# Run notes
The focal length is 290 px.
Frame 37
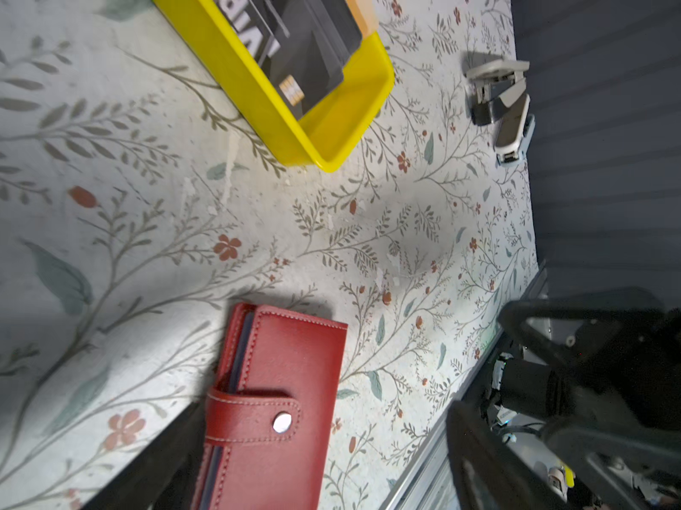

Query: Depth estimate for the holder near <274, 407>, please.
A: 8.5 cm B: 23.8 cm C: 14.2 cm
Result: C: 14.2 cm
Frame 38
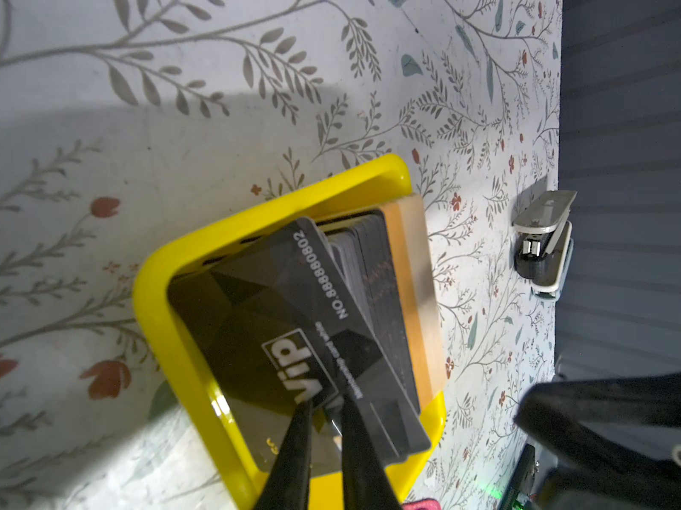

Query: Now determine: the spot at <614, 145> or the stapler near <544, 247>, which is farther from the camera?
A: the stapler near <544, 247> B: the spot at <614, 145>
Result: B: the spot at <614, 145>
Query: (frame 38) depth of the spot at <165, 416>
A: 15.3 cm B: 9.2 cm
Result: B: 9.2 cm
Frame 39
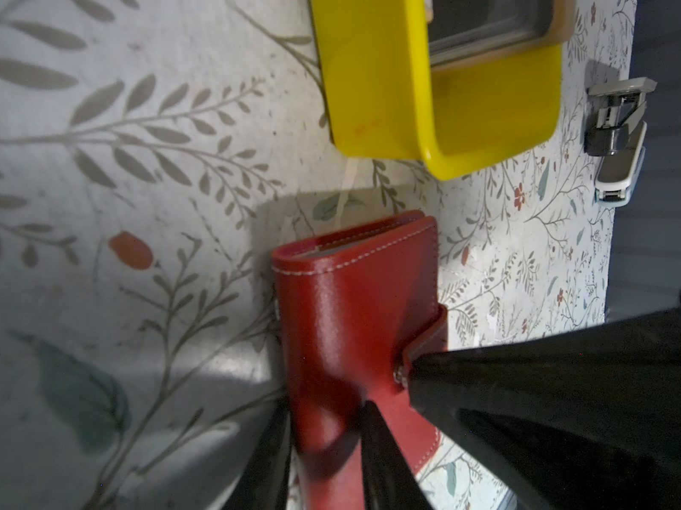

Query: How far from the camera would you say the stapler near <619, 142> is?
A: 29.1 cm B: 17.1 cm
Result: A: 29.1 cm
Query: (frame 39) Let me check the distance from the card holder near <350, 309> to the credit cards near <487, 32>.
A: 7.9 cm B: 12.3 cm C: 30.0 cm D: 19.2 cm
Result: A: 7.9 cm
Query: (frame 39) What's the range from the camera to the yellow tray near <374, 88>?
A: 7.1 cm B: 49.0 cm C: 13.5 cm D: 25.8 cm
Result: A: 7.1 cm
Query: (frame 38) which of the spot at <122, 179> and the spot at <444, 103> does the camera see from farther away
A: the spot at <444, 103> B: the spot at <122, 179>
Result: A: the spot at <444, 103>
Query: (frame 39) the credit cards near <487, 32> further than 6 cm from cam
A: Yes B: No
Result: A: Yes
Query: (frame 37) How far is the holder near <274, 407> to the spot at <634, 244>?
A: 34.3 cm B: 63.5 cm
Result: B: 63.5 cm
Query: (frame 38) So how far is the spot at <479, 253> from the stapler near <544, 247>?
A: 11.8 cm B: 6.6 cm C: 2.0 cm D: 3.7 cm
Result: A: 11.8 cm
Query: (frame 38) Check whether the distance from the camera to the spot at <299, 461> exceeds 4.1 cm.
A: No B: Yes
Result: B: Yes
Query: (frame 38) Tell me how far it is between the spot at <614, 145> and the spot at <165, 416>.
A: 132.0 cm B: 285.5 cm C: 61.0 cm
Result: C: 61.0 cm
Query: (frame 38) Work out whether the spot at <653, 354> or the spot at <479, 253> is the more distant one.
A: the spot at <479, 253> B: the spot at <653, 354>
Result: B: the spot at <653, 354>
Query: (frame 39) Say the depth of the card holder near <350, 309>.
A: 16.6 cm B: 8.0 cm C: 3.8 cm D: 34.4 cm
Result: B: 8.0 cm
